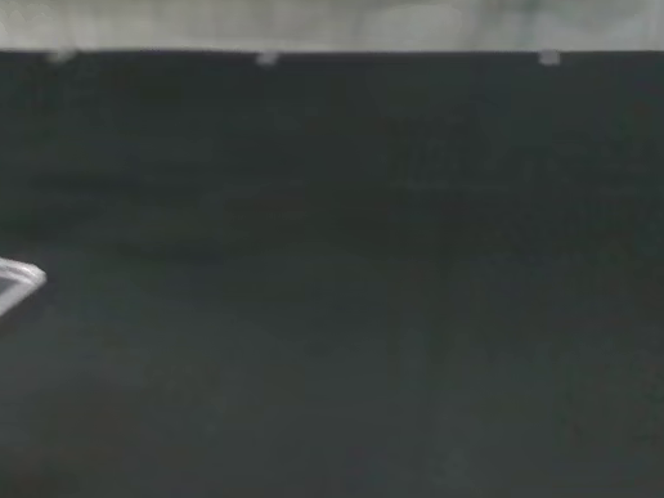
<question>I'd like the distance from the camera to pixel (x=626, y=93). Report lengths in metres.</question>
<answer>Approximately 0.709 metres.</answer>
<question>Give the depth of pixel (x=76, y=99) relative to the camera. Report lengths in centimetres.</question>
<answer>Approximately 75.8 centimetres.</answer>
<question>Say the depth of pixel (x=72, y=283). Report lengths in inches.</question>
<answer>Approximately 19.0 inches.</answer>
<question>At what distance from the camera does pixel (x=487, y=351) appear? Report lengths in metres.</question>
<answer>Approximately 0.411 metres.</answer>
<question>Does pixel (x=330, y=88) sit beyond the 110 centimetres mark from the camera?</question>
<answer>Nope.</answer>
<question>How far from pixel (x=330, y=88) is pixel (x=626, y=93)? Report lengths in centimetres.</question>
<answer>Approximately 26.6 centimetres.</answer>
